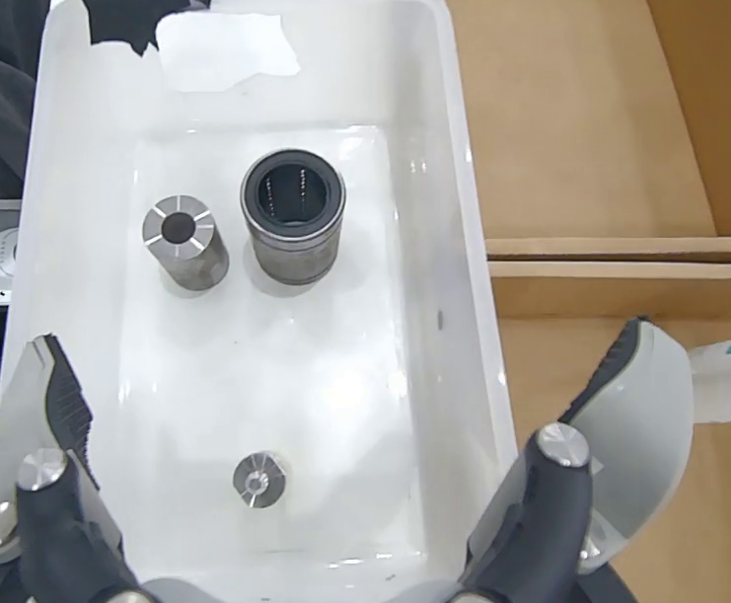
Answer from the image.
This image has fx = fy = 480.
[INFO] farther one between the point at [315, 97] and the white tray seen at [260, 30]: The point at [315, 97]
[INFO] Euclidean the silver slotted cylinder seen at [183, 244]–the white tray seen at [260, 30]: 12.0 cm
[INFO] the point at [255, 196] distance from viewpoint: 22.9 cm
